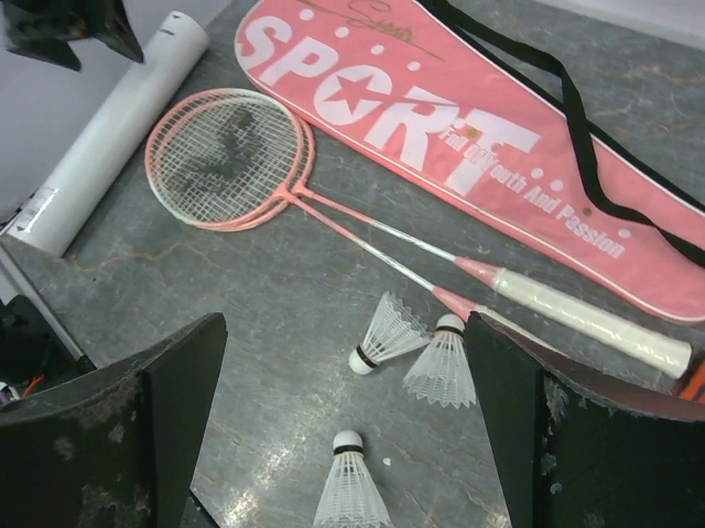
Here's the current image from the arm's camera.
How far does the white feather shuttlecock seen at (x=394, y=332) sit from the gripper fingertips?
about 24.1cm

